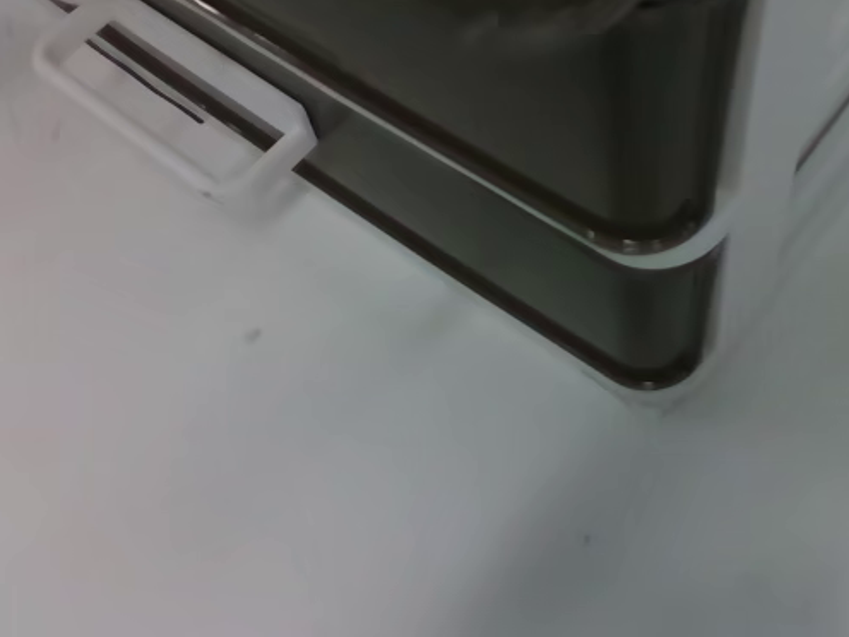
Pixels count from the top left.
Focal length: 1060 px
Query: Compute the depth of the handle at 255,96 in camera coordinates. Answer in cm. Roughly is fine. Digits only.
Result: 31
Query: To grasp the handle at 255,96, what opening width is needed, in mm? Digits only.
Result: 38
